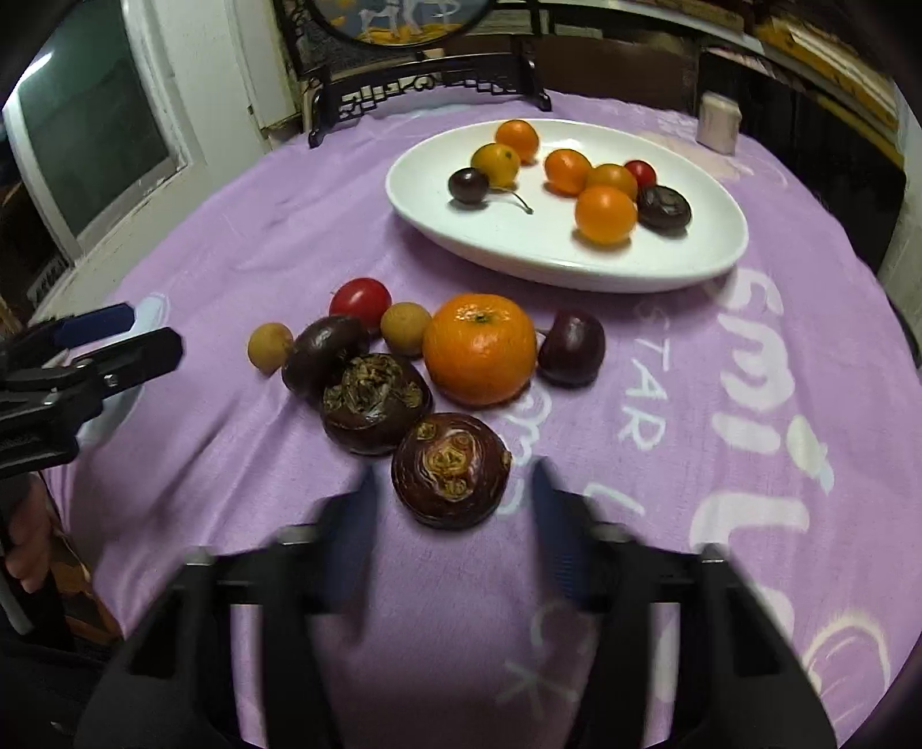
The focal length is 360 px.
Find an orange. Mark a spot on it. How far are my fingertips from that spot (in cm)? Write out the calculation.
Where the fingertips would meet: pixel (459, 473), depth ≈ 12.9 cm
Orange: pixel (478, 341), depth ≈ 12.7 cm
Ahead = object depth − fingertip depth = 12.7 − 12.9 = -0.2 cm
Right of the fingertips ≈ 0.7 cm
Down from the fingertips ≈ -4.9 cm
Distance = √(ahead² + right² + down²) = √((-0.2)² + 0.7² + (-4.9)²) = 5.0 cm
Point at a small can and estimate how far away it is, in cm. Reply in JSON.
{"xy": [715, 133], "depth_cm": 30.9}
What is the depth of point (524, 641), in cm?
8.9
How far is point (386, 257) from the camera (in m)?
0.21
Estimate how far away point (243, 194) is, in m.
0.35
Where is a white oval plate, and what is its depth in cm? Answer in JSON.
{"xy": [581, 266], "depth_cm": 13.5}
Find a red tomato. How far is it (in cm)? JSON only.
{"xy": [363, 297], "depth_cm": 15.9}
